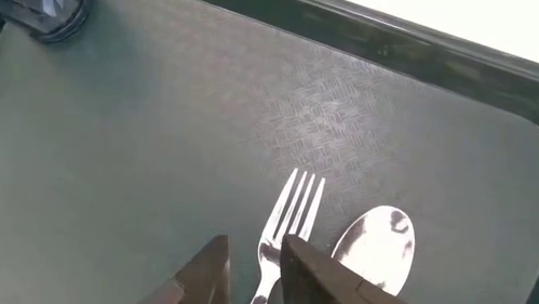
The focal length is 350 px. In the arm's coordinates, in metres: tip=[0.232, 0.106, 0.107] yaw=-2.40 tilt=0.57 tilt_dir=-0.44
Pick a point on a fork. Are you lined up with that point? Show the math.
Fork: at (288, 214)
Going straight down, the gripper lands at: (281, 249)
Error right in the image ≈ 0.005 m
Error up in the image ≈ 0.021 m
Image right, in the arm's axes = (cos(yaw), sin(yaw)) = (cos(-2.40), sin(-2.40)) = (-0.737, -0.675)
Image up, in the arm's axes = (-sin(yaw), cos(yaw)) = (0.675, -0.737)
Move = error right × image right + error up × image up = 0.005 × (-0.737, -0.675) + 0.021 × (0.675, -0.737) = (0.010, -0.019) m
Target = tip + move = (0.232, 0.106) + (0.010, -0.019) = (0.242, 0.087) m
Length of the move = √(0.010² + (-0.019)²) = 0.021 m
Lined up (within 0.02 m)? 0.021 ≥ 0.02, so no
